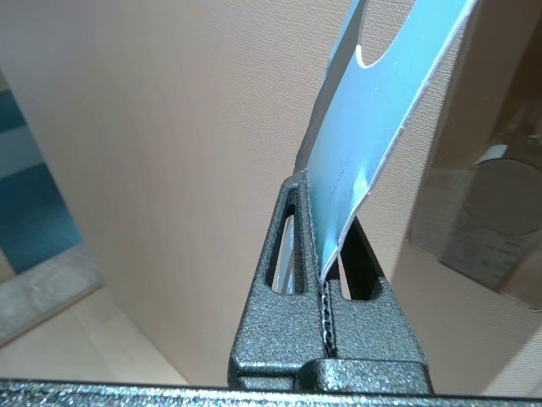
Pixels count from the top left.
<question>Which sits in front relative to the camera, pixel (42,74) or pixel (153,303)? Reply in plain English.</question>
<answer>Depth-wise, of pixel (42,74) and pixel (153,303), the nearer is pixel (42,74).</answer>
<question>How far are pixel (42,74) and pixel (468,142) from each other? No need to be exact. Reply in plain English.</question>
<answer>distance from pixel (42,74) to pixel (468,142) is roughly 65 cm</answer>
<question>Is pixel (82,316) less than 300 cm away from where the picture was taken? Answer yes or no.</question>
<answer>yes</answer>
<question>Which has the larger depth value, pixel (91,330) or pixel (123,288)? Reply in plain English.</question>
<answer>Of pixel (91,330) and pixel (123,288), the more distant from the viewpoint is pixel (91,330).</answer>
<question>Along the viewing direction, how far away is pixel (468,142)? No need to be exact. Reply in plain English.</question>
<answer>Pixel (468,142) sits 15 cm from the camera.</answer>
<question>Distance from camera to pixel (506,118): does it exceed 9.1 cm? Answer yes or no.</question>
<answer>yes</answer>
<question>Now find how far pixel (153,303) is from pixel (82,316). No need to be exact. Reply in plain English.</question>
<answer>Going straight from pixel (82,316) to pixel (153,303) covers 50 cm.</answer>
